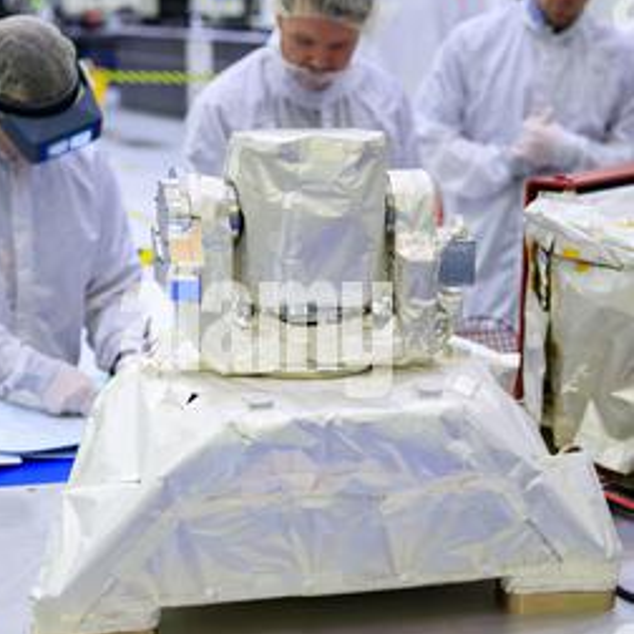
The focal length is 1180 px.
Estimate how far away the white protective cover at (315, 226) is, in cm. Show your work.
Opposite edges: (305, 130), (307, 288)
Real size: about 16.2 cm
Size in pixels = sqrt((307 - 305)^2 + (288 - 130)^2) = 158 px
Distance from the camera = focal length * real size / size in pixels = 1180 * 16.2 / 158 = 121.0 cm
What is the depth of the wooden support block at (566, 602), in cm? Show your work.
Opposite edges: (504, 604), (614, 603)
Real size: about 11.1 cm
Size in pixels = sqrt((614 - 504)^2 + (604 - 603)^2) = 110 px
Distance from the camera = focal length * real size / size in pixels = 1180 * 11.1 / 110 = 119.1 cm
